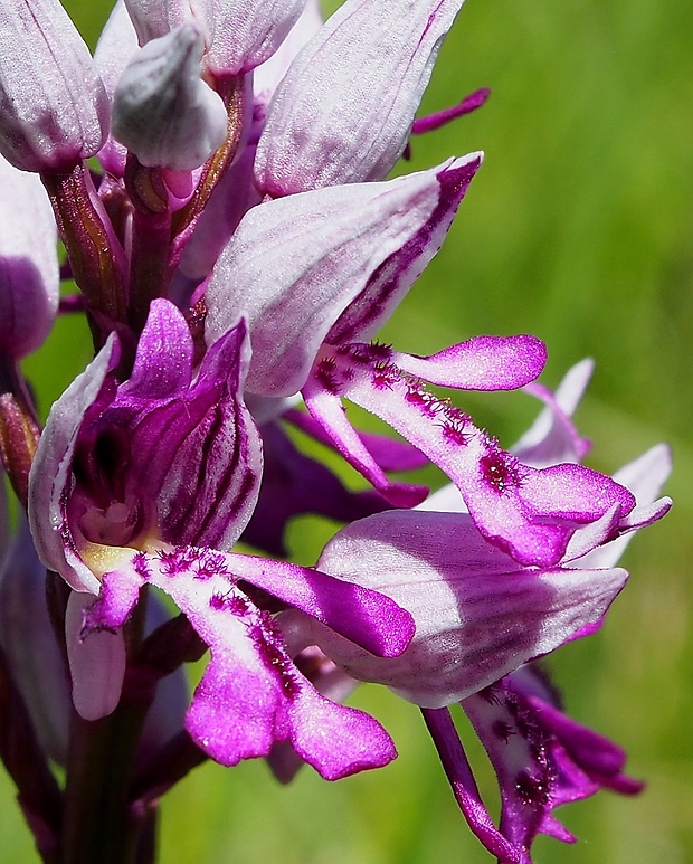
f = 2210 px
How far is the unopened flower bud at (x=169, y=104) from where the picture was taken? 76 mm
